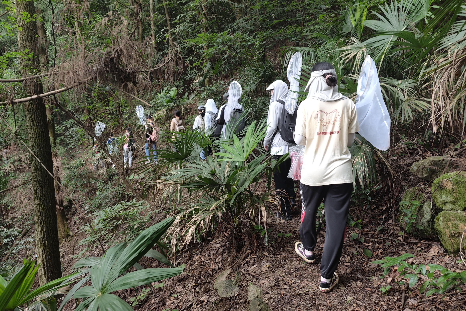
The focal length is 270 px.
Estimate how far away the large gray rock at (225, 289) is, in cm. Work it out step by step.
Edges: (216, 288), (238, 288)
Real size ≈ 23.4 cm
Size in the image = 238 - 216 = 22 px
Depth = focal length × real size / size in the image = 270 × 23.4 / 22 = 287.2 cm
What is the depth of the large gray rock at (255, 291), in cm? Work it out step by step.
Edges: (251, 284), (251, 299)
Real size ≈ 15.9 cm
Size in the image = 299 - 284 = 15 px
Depth = focal length × real size / size in the image = 270 × 15.9 / 15 = 286.2 cm
